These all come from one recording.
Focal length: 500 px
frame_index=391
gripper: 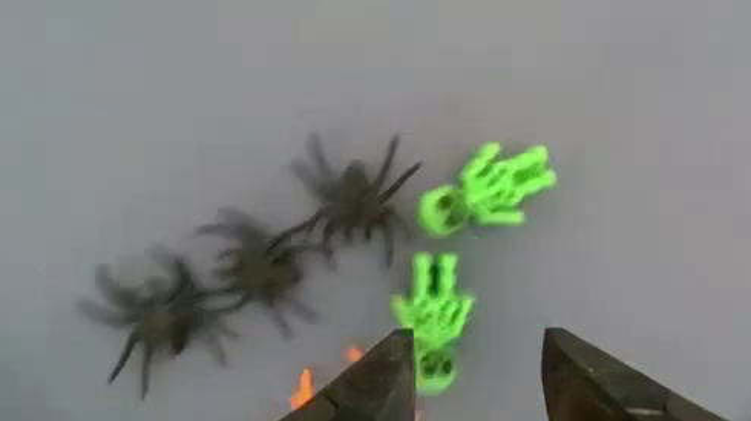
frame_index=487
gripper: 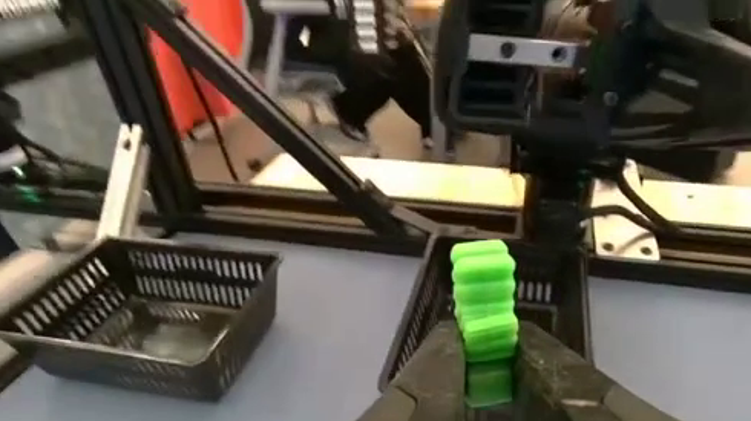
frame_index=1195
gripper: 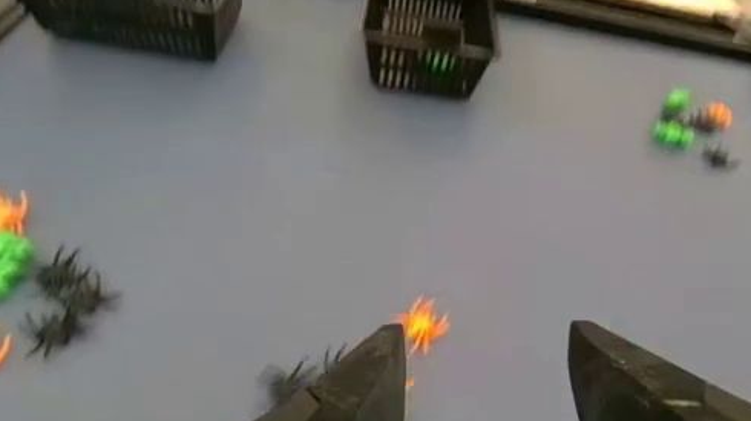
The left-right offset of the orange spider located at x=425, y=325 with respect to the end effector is 0.7 inches left.
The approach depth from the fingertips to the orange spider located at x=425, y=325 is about 6.6 inches.
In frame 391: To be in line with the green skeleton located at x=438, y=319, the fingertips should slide 0.4 inches left.
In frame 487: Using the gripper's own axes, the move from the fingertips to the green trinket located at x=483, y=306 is 0.1 inches left, 0.5 inches up and 0.2 inches back.
